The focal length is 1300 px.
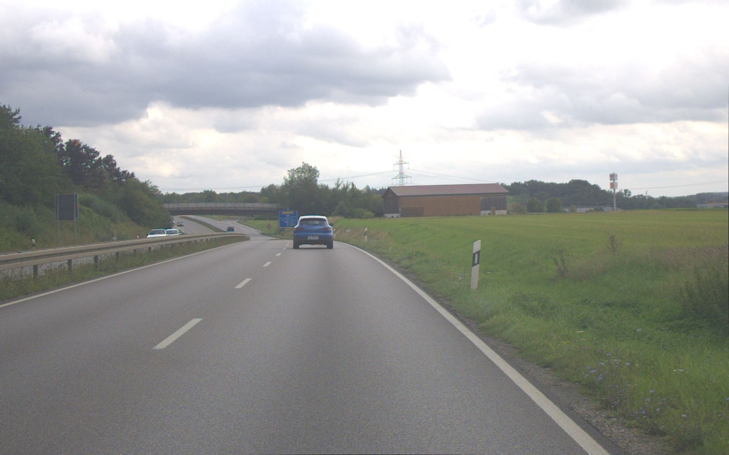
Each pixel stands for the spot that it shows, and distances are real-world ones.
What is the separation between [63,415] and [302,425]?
1886mm

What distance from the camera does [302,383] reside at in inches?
455

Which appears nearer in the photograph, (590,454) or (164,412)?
(590,454)

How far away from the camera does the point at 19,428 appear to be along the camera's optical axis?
927 cm

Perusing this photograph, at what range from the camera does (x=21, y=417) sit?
962 cm

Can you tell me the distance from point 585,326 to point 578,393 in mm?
4275

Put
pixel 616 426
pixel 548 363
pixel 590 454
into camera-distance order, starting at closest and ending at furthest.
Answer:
pixel 590 454 → pixel 616 426 → pixel 548 363

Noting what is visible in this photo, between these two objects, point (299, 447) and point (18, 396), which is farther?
point (18, 396)

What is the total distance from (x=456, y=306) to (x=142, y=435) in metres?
12.7

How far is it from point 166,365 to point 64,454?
15.6 ft

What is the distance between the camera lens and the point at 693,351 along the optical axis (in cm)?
1454

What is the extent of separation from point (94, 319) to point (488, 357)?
7.28 metres

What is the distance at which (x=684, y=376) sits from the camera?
10813 mm

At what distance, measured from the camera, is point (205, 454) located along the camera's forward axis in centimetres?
810

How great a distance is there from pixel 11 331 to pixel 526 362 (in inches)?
278

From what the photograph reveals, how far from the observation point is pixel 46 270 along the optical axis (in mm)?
29848

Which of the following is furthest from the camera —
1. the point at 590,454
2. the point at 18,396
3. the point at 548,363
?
the point at 548,363

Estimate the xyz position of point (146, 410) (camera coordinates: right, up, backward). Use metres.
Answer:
(-1.64, -1.42, -9.90)

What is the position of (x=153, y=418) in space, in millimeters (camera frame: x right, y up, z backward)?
(-1531, -1429, -9568)

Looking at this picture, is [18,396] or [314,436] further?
[18,396]

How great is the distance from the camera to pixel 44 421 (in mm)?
9567

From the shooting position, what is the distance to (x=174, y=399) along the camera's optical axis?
10.6 m

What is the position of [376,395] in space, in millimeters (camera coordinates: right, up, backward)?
(119, -1436, -10901)
